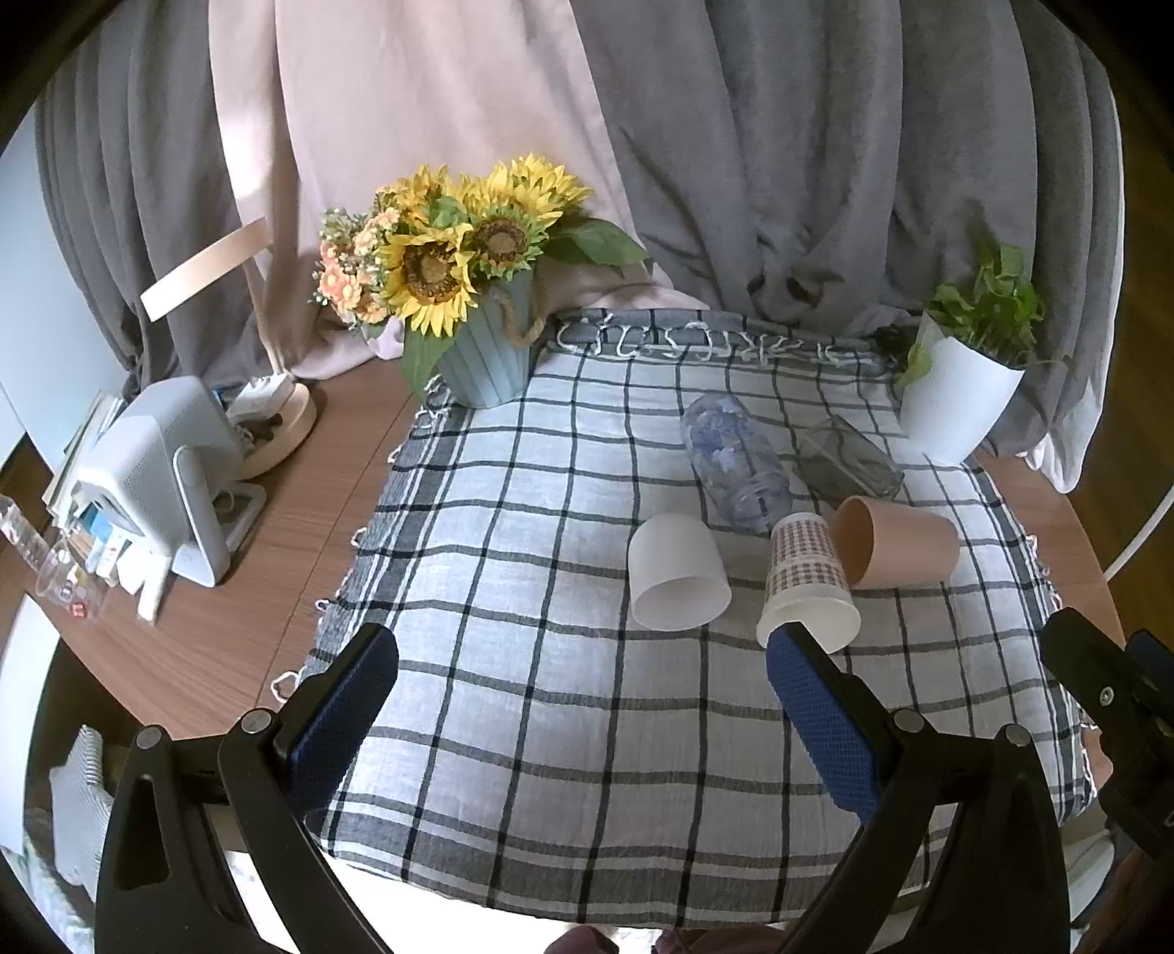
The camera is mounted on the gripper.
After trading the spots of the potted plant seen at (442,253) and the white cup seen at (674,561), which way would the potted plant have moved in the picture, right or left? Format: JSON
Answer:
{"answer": "right"}
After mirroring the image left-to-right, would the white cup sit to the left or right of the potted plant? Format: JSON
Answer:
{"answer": "left"}
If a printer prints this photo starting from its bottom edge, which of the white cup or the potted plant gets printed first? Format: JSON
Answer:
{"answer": "the white cup"}
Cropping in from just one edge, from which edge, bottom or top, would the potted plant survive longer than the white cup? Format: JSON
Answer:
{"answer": "bottom"}
